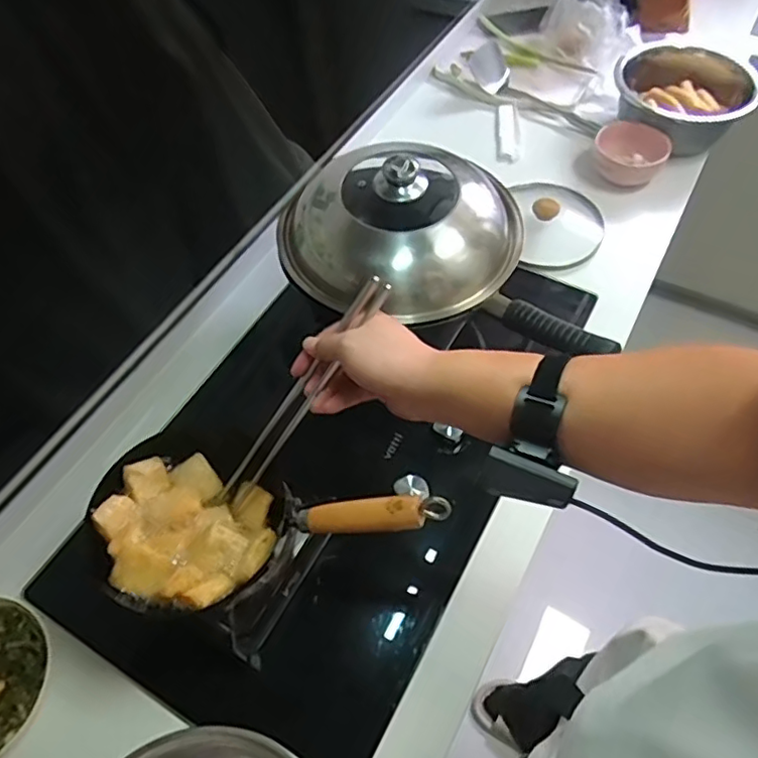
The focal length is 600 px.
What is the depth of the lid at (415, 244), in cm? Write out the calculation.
Edges: (277, 233), (523, 233)
Physical size ~ 32.2 cm
Size in pixels = 523 - 277 = 246 px
Distance = focal length * physical size / size in pixels = 600 * 32.2 / 246 = 78.5 cm
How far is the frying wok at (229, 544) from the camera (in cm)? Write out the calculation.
Edges: (142, 610), (444, 498)
Physical size ~ 33.5 cm
Size in pixels = sqrt((444 - 142)**2 + (610 - 498)**2) = 322 px
Distance = focal length * physical size / size in pixels = 600 * 33.5 / 322 = 62.4 cm
